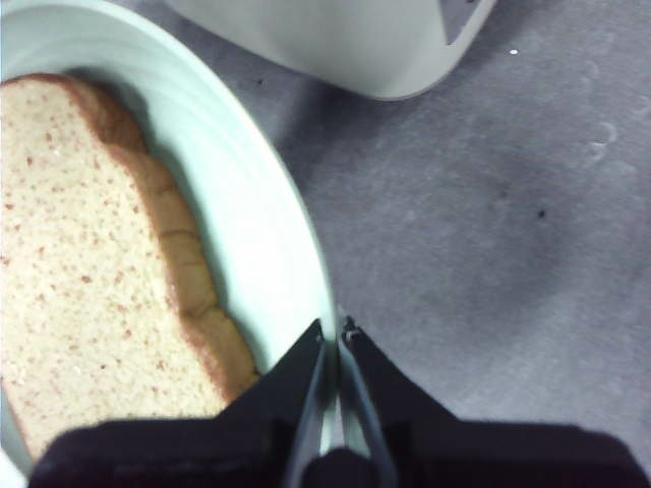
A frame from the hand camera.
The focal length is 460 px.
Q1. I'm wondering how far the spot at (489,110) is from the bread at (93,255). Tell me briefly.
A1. I get 236 mm.

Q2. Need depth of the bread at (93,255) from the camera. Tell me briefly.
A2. About 172 mm.

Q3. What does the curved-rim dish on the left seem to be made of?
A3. Smooth, hard plastic

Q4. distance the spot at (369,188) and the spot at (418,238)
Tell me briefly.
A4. I'd say 47 mm.

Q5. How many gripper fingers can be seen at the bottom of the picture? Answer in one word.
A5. Two

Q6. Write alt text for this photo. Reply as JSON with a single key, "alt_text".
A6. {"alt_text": "Bread on a pale green plate on a dark grey surface, with a black gripper at the plate's rim and part of a whitish object at the top."}

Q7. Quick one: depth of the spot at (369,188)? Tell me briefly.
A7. About 306 mm from the camera.

